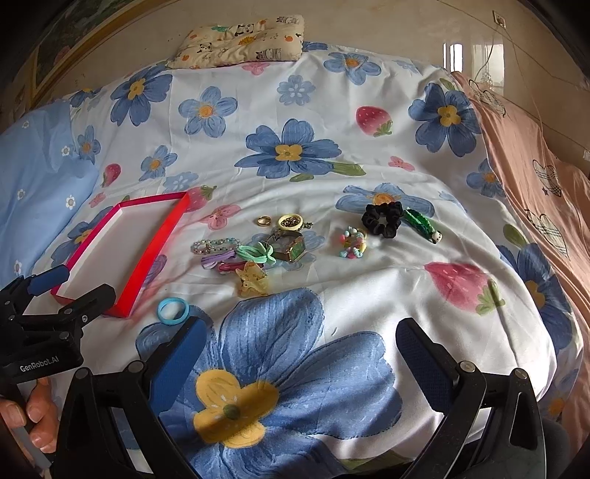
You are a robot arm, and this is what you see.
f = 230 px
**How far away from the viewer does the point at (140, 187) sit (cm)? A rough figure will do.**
54 centimetres

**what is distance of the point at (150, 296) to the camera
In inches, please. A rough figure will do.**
10 inches

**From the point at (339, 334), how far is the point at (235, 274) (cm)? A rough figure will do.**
15 centimetres

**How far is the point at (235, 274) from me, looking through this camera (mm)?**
280 millimetres

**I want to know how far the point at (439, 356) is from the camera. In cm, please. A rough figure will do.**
7 centimetres

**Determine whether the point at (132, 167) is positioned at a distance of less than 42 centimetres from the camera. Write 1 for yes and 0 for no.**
0

